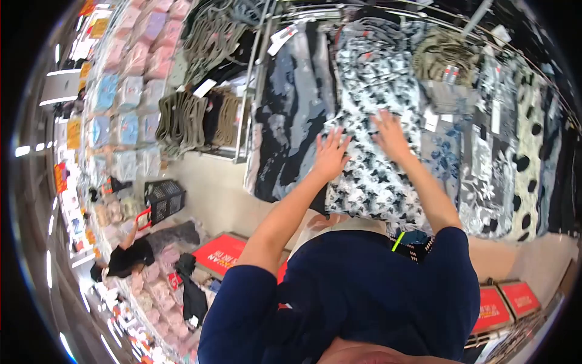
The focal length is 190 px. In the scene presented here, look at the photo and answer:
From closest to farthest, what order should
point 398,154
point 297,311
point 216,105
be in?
1. point 297,311
2. point 398,154
3. point 216,105

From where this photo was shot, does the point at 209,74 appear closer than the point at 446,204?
No

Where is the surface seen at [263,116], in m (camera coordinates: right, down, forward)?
(-0.138, -0.238, 0.629)

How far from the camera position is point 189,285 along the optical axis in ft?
3.574

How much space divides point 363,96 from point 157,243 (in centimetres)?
206.6

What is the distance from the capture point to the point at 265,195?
674 mm

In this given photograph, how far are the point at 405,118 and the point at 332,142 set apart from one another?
0.859 feet

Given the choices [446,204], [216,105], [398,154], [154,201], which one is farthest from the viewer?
[154,201]

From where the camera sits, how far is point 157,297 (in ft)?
6.298

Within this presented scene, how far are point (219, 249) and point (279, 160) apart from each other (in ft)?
4.536

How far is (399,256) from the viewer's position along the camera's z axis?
0.319 metres

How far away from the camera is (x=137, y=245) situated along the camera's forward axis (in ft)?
4.782

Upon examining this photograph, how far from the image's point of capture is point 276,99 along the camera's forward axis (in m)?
0.605

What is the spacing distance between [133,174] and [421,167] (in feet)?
8.292

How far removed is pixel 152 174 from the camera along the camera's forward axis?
5.435 feet

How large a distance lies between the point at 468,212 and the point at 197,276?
1607 mm

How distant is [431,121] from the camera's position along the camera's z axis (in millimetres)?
492

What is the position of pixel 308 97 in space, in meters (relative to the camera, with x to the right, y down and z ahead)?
(0.022, -0.289, 0.578)

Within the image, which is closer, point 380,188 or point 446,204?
point 446,204

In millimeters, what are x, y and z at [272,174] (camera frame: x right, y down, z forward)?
(-106, -32, 674)

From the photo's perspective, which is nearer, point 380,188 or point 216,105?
point 380,188

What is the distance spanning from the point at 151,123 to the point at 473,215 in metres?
2.641

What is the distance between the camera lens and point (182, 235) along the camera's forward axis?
181.6 cm
